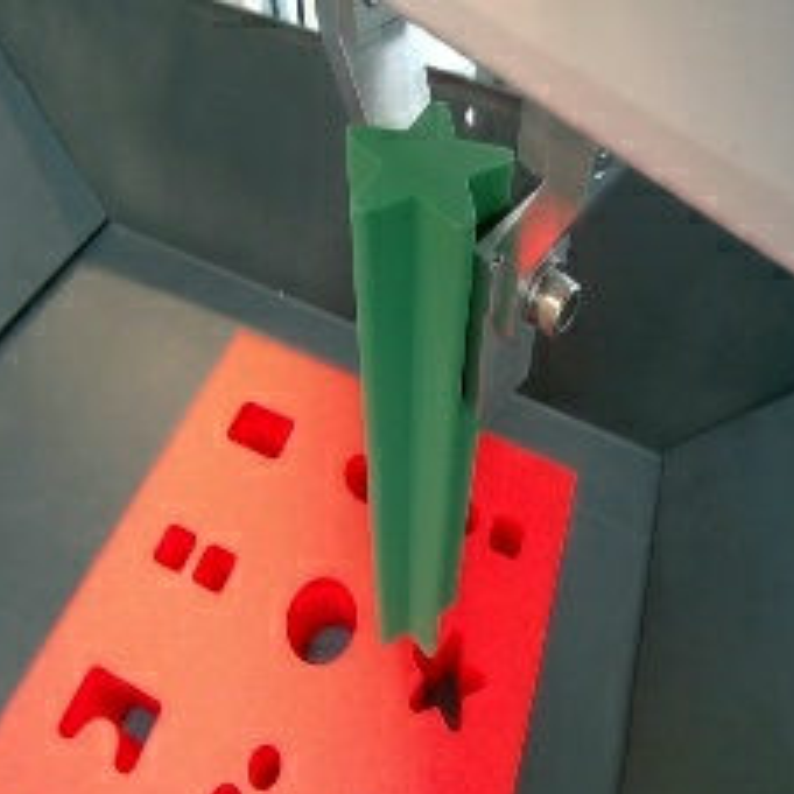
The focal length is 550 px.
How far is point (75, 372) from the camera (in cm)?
40.6
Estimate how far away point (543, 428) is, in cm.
39.9
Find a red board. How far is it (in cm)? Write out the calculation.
Location: (197, 715)
Endpoints: (93, 574), (520, 759)
Apparent size = sqrt((520 - 93)**2 + (759 - 574)**2) = 465 px
Actual size ~ 22.8 cm
Depth = focal length * actual size / apparent size = 550 * 22.8 / 465 = 27.0 cm
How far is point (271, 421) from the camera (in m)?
0.339
